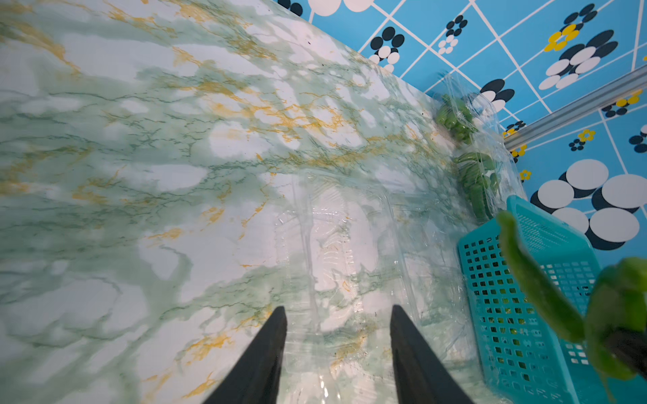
Is the surface at column 178, row 288 or the surface at column 369, row 322 the nearer one?
Answer: surface at column 178, row 288
What distance separates the surface at column 459, row 23 from the camera? I need it in mm. Leave out the unit.
Answer: 434
Which object lies further away from the lens, the surface at column 487, row 265 or the surface at column 135, row 358?
Answer: surface at column 487, row 265
Give me the range from the camera to the surface at column 214, row 196. I need it in mm. Leave out the unit.
Answer: 206
Would you say the surface at column 201, row 96 lies more than 120 mm from where the camera is?
Answer: Yes
Give an estimate of the distance between the surface at column 487, row 265 and the surface at column 214, row 196. I need it in mm. Leave out the unit.
Answer: 374
